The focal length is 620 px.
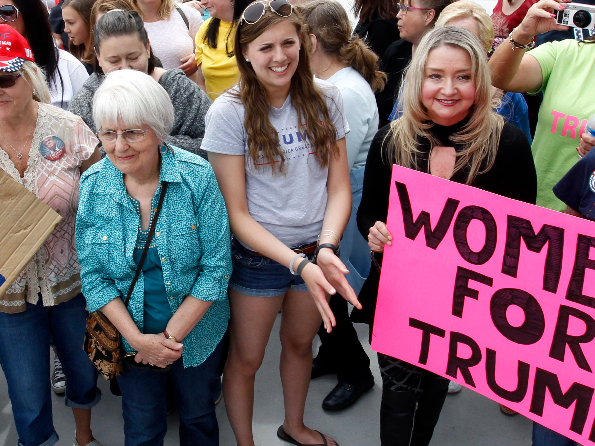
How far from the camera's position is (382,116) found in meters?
3.88

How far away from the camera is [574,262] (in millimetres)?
2210

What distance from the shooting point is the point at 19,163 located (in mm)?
2515

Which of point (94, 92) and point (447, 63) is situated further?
point (94, 92)

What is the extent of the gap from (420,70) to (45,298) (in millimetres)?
1763

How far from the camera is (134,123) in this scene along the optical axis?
215 centimetres

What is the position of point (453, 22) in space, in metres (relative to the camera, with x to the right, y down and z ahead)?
(0.79, -1.03, 3.29)

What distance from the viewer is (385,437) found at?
2742mm

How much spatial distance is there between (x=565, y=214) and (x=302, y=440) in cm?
172

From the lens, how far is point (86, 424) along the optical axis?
3060mm

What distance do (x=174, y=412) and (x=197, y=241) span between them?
1528mm

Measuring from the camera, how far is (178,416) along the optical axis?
3.41 m

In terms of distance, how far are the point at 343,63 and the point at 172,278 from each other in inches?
61.0

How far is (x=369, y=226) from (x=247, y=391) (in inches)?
37.9

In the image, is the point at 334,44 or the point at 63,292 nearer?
the point at 63,292

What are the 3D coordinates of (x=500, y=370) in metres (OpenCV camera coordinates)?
(0.74, 0.55, 2.44)

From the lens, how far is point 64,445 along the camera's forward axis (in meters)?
3.21

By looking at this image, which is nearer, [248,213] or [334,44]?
[248,213]

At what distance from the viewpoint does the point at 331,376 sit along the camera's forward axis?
3.72 metres

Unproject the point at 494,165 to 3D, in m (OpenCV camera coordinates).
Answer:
(0.70, -0.21, 2.36)

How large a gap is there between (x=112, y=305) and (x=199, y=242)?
1.35 ft
